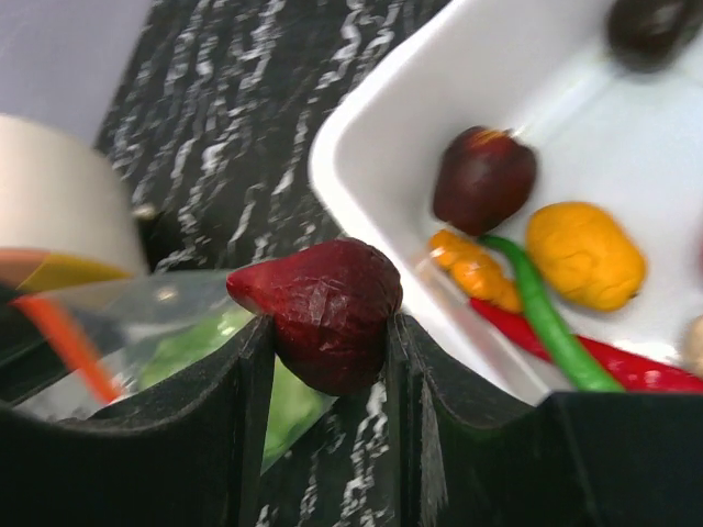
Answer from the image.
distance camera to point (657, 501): 29 mm
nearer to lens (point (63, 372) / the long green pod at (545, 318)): Point (63, 372)
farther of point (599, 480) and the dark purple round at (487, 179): The dark purple round at (487, 179)
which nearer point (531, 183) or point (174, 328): Point (174, 328)
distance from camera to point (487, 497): 55 mm
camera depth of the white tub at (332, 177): 310 mm
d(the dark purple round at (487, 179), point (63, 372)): 291 mm
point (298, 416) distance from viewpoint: 340 mm
